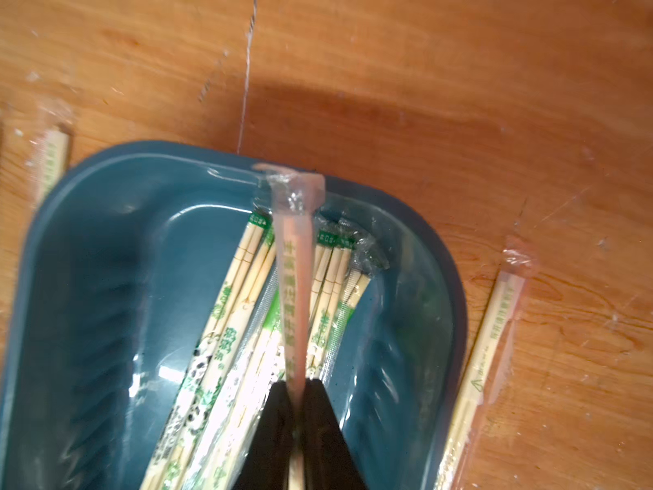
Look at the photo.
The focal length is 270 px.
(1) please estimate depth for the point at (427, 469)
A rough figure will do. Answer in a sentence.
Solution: The camera is 11 centimetres from the point at (427, 469).
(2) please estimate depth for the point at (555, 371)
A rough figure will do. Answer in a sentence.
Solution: The camera is 18 centimetres from the point at (555, 371).
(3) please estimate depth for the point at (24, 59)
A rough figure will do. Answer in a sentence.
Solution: The camera is 14 centimetres from the point at (24, 59).
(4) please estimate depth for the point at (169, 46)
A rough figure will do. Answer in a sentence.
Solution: The camera is 15 centimetres from the point at (169, 46).
